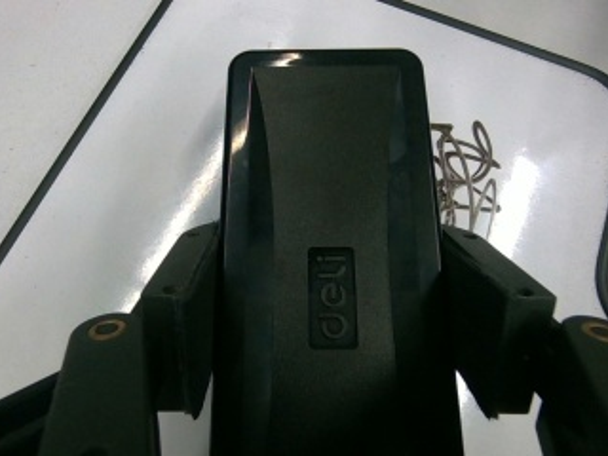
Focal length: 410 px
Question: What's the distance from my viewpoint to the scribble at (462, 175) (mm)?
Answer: 127 mm

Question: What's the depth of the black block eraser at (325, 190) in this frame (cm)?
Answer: 8.4 cm

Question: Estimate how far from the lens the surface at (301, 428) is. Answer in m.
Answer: 0.071 m

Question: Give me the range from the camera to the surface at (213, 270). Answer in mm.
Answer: 79 mm

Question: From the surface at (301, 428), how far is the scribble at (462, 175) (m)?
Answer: 0.090 m

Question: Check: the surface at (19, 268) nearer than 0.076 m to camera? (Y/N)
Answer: N

